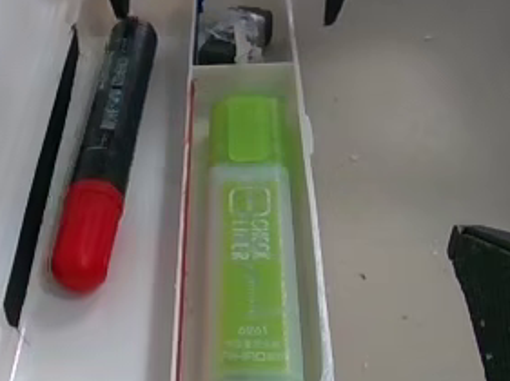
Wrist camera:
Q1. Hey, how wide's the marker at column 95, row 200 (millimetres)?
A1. 16 mm

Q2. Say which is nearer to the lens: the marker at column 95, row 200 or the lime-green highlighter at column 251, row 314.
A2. the lime-green highlighter

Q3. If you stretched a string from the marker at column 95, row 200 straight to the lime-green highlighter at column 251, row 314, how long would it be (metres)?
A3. 0.060 m

